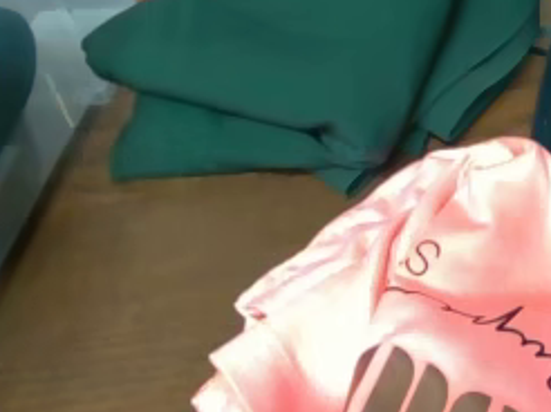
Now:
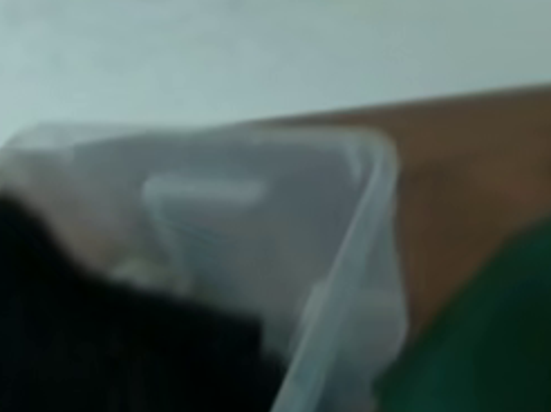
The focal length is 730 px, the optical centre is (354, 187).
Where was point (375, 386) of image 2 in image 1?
[85, 46]
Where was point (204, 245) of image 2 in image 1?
out of view
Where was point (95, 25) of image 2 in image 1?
out of view
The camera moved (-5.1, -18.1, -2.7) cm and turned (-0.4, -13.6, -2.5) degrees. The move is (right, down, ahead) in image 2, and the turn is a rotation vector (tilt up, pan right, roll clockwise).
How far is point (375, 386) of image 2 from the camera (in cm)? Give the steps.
Same point in image 1: (85, 46)
Lens distortion: small
Corrected for the turn = (85, 46) rotated by (0.4, 13.6, 2.5) degrees = (275, 41)
Shift in y = 41 - 386 = -345 px
Pixels from centre = 41 - 187 = -146 px
Depth = (focal length × move down - pixels from centre × move ahead) / shift = (730 × (-18.1) - (-146) × (-2.7)) / (-345) = (-13213 - 394.2) / (-345) = -13607.2 / (-345) = 39.4 cm
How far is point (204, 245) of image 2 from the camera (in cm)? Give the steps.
Same point in image 1: out of view, so can't triangulate
Depth ≈ 48.0 cm
